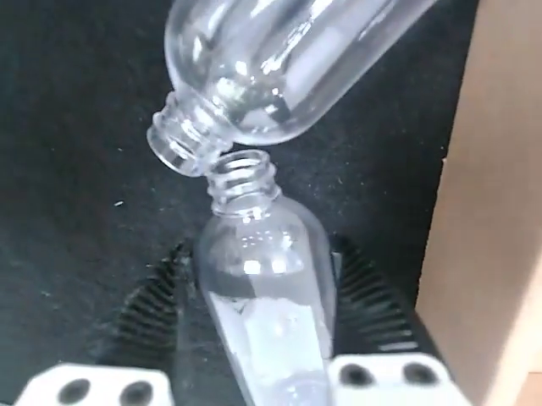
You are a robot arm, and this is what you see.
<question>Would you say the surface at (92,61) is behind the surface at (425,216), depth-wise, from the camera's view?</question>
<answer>No</answer>
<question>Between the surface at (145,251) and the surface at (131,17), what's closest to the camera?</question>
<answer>surface at (131,17)</answer>
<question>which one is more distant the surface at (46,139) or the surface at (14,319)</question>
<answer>surface at (14,319)</answer>
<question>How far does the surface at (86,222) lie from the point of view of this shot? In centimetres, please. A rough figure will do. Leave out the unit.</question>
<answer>14</answer>
